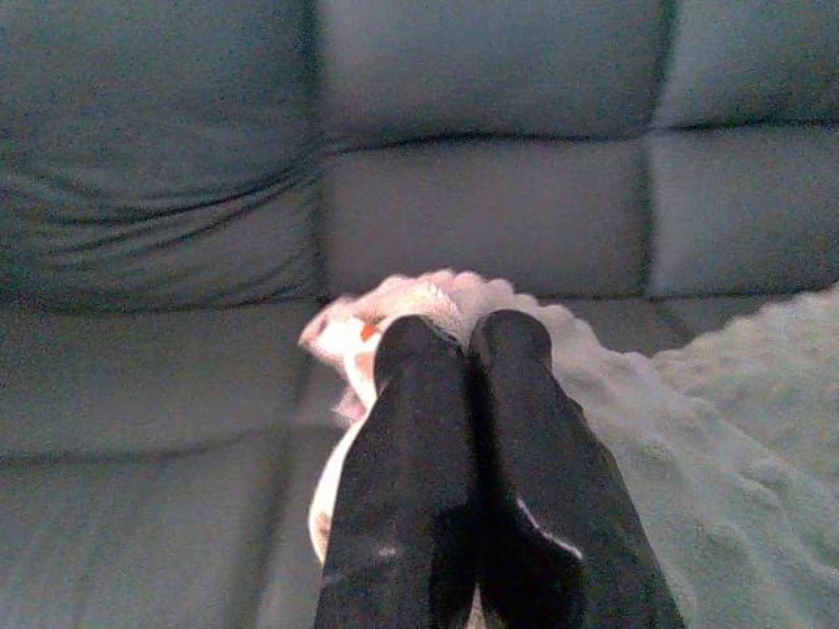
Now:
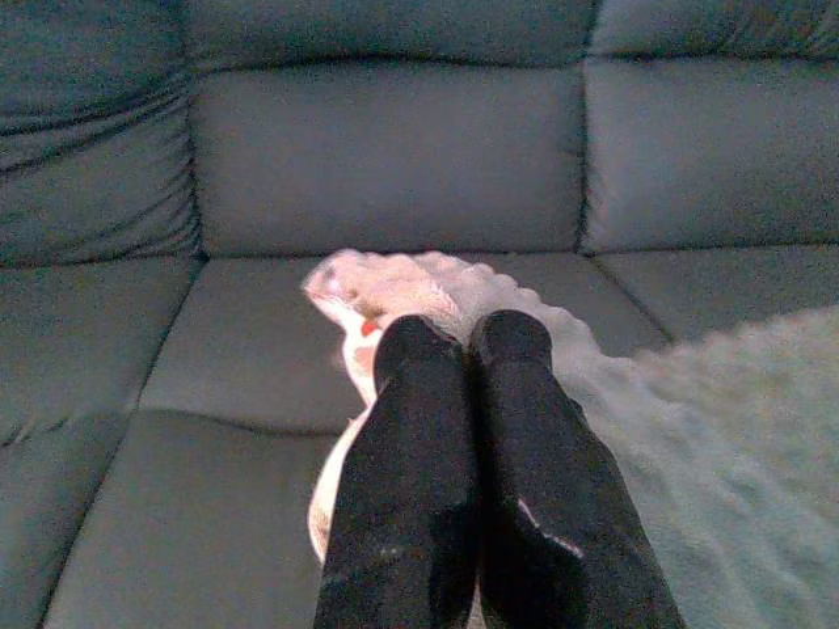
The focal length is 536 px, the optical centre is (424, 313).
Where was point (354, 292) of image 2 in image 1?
moved
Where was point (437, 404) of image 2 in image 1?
on the gripper
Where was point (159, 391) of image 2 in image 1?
[308, 411]
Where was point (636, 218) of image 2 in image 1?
[697, 268]
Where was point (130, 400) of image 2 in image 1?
[290, 415]
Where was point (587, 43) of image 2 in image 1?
[652, 118]
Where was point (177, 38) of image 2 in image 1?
[311, 128]
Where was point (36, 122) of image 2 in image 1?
[207, 198]
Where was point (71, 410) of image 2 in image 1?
[246, 424]
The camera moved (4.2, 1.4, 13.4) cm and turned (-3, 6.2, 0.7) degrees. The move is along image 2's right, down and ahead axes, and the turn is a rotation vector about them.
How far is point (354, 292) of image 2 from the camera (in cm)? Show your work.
Match in image 1: it moved, so can't triangulate
Depth by eye ≈ 13.7 cm
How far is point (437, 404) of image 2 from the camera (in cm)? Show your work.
Match in image 1: it moves with the camera, so can't triangulate
Depth by eye ≈ 6.8 cm
